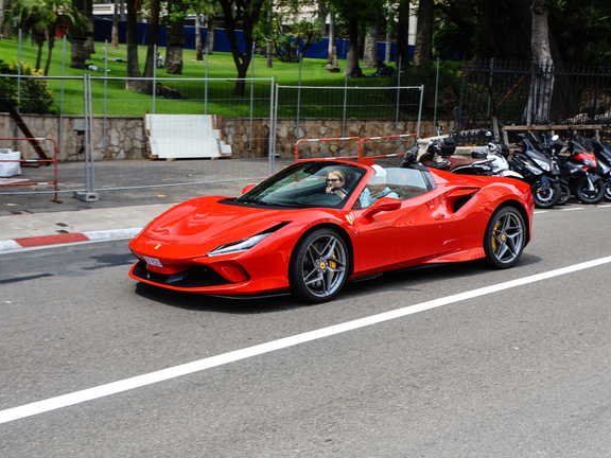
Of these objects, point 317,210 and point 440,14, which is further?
point 440,14

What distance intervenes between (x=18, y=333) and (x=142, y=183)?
975cm

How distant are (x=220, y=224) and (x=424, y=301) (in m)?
1.98

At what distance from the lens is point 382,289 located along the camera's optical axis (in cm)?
675

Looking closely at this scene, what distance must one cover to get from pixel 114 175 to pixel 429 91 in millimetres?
13502

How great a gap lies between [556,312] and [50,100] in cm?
1623

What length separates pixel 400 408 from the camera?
4.01 m

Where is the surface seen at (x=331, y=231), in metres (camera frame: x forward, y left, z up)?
(6.15, -0.23, -0.02)

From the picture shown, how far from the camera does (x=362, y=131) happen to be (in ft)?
76.0

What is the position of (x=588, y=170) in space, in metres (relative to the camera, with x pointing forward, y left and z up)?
(14.08, -5.74, 1.20)

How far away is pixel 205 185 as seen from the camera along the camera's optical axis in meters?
14.9

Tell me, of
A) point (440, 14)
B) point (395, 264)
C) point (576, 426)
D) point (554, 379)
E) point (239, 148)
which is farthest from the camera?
point (440, 14)

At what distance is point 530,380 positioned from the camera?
448cm

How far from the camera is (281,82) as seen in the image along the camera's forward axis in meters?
36.6

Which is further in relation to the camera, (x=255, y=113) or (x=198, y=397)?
(x=255, y=113)

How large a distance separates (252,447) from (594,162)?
12.5 m

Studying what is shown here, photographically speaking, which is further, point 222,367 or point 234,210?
point 234,210

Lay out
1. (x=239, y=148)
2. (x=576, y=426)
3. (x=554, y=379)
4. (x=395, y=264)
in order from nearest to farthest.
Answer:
1. (x=576, y=426)
2. (x=554, y=379)
3. (x=395, y=264)
4. (x=239, y=148)

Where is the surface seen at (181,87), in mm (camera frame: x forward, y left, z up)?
(21245, 3764, 4314)

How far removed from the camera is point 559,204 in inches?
544

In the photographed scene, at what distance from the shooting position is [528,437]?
3.67 m

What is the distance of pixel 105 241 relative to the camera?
31.0ft

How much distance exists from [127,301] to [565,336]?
145 inches
